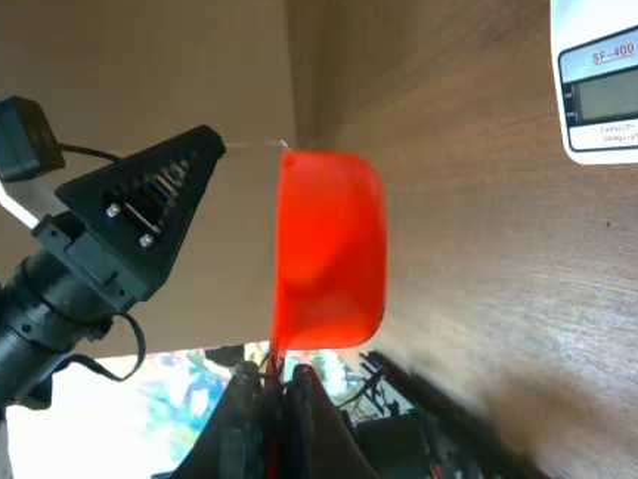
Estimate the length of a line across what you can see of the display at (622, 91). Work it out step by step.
True span ≈ 1.9 cm
Edges: (620, 75), (626, 114)
Apparent span = sqrt((626 - 620)^2 + (114 - 75)^2) = 39 px
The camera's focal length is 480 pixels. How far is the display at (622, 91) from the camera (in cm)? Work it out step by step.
Distance = focal length * true span / apparent span = 480 * 1.9 / 39 = 23.4 cm
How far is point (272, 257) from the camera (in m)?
1.005
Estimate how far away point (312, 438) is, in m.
0.063
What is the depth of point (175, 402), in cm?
243.6
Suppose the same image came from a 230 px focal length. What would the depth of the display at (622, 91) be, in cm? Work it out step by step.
Distance = focal length * true span / apparent span = 230 * 1.9 / 39 = 11.2 cm
